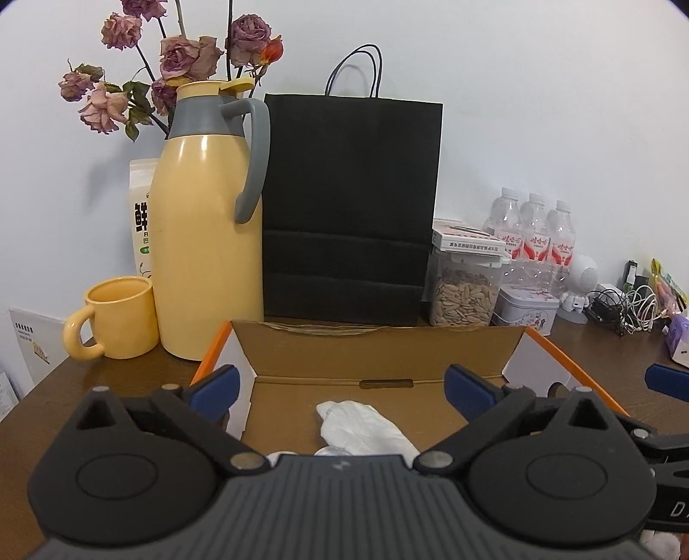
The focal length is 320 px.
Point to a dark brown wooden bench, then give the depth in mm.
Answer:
(129, 379), 290 mm

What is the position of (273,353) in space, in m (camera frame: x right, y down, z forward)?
(-0.069, 0.065, 0.311)

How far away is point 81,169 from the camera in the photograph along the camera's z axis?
51.2 cm

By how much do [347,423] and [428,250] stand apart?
28.1cm

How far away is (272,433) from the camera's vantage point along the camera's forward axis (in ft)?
0.838

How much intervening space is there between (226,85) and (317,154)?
0.174 metres

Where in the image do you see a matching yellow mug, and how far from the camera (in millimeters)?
[119, 319], 306 millimeters

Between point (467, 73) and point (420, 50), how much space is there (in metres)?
0.093

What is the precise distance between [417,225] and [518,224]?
9.13 inches

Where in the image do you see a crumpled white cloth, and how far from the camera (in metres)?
(362, 429), 0.247 metres

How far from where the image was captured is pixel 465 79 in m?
0.458

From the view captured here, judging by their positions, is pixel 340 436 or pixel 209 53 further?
pixel 209 53

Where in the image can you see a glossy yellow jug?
(207, 241)

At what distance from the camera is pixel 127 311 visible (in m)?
0.311

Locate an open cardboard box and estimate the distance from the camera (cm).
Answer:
[388,349], 32.0 cm

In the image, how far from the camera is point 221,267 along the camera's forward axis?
1.050 ft

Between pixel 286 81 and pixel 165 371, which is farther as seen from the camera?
pixel 286 81

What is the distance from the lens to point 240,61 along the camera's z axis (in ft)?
1.026

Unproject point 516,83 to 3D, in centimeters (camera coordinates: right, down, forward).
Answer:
(32.8, -38.5, 45.1)

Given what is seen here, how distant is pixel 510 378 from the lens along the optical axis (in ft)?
1.091

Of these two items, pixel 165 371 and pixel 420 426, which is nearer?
pixel 420 426

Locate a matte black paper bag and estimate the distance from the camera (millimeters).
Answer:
[351,207], 437 millimeters

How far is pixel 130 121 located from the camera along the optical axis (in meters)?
0.328
